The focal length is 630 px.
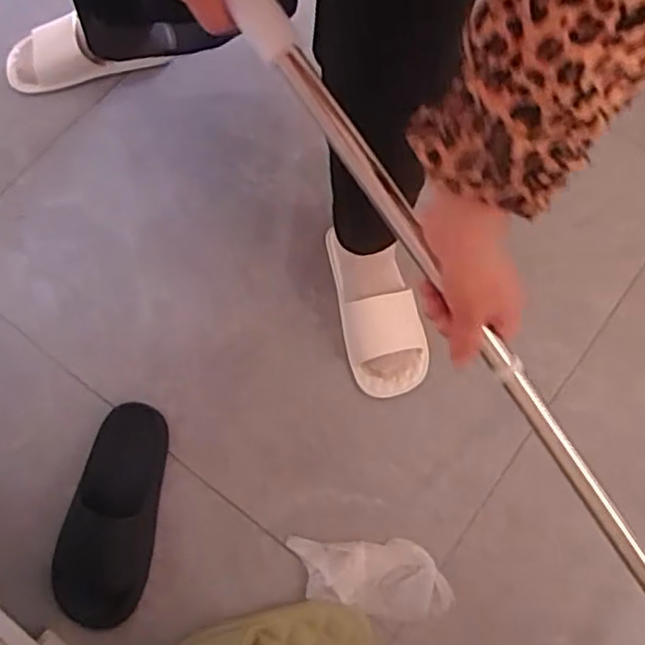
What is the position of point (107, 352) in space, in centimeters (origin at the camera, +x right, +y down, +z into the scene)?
(-29.8, 4.2, 84.6)

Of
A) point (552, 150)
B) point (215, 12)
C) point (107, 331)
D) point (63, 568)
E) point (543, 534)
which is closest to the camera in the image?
point (552, 150)

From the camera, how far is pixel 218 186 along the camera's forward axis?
961mm

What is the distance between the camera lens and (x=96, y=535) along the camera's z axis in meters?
0.699

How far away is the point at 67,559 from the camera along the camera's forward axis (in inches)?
27.95

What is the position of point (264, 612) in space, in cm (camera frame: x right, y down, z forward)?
(-6.9, 34.7, 72.4)

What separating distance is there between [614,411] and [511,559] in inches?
10.24

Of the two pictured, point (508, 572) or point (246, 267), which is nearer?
point (508, 572)

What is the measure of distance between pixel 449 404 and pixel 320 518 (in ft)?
0.743

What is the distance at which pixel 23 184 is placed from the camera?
0.933 meters

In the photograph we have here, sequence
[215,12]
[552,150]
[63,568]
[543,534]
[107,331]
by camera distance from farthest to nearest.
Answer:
[107,331]
[543,534]
[63,568]
[215,12]
[552,150]

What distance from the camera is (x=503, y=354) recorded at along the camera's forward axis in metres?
0.459

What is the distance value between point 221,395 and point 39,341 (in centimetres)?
27.0

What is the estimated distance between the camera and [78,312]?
867 mm

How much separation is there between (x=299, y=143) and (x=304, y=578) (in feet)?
2.116

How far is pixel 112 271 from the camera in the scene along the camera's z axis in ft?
2.922

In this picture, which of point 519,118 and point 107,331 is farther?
point 107,331

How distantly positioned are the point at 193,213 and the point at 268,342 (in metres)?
0.235

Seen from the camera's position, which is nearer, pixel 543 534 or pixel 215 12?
pixel 215 12

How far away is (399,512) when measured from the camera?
30.97 inches

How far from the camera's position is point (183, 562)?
745 mm

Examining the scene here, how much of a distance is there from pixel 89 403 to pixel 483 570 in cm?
55.0

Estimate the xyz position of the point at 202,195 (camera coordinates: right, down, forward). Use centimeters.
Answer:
(-18.2, -19.0, 95.1)
